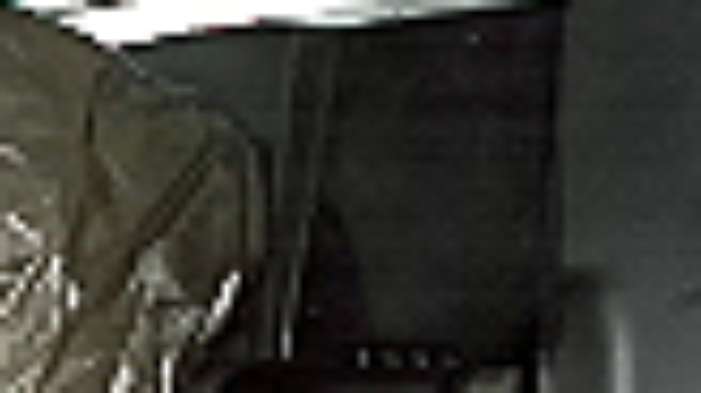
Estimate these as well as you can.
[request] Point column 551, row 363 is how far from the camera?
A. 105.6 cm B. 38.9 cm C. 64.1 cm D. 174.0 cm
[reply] B. 38.9 cm
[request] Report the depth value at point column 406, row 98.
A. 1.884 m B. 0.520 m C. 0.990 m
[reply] B. 0.520 m
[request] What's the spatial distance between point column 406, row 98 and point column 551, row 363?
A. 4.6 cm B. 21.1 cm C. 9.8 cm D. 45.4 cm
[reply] B. 21.1 cm
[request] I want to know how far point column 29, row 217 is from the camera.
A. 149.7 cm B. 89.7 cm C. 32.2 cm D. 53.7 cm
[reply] C. 32.2 cm
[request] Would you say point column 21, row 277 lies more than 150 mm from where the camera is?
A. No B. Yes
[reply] B. Yes
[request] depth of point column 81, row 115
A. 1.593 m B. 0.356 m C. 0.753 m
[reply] B. 0.356 m
